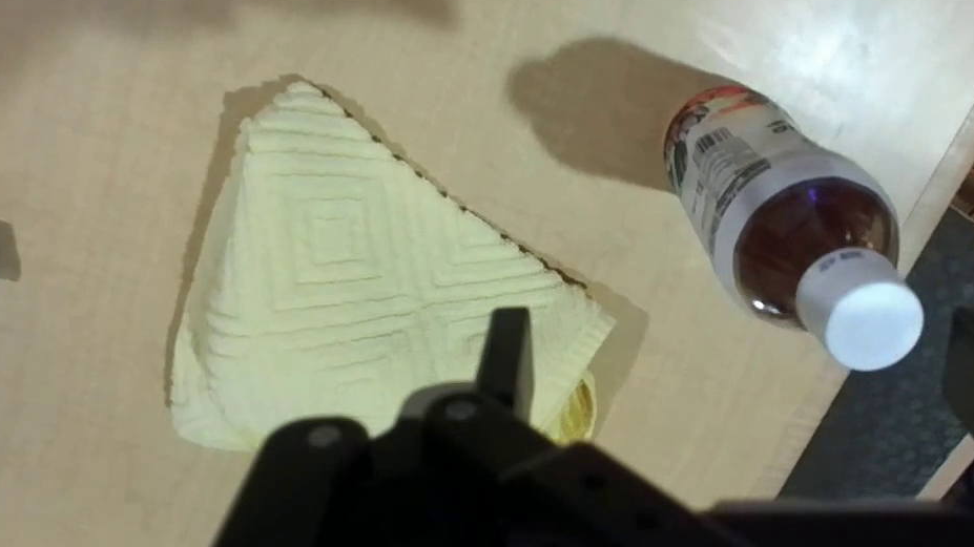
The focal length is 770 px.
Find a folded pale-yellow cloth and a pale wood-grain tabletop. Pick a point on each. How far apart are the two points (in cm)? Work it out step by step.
Folded pale-yellow cloth: at (342, 293), depth: about 37.4 cm
Pale wood-grain tabletop: at (60, 450), depth: about 46.4 cm
Difference across the image: about 22.2 cm
Depth difference = 46.4 - 37.4 = 9.0 cm
Distance = sqrt(difference across the image^2 + depth difference^2) = sqrt(22.2^2 + 9.0^2) = 24.0 cm
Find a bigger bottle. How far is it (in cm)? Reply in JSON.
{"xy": [793, 224], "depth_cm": 25.9}
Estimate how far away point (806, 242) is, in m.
0.26
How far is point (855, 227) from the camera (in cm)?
25.6
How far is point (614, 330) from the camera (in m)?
0.46
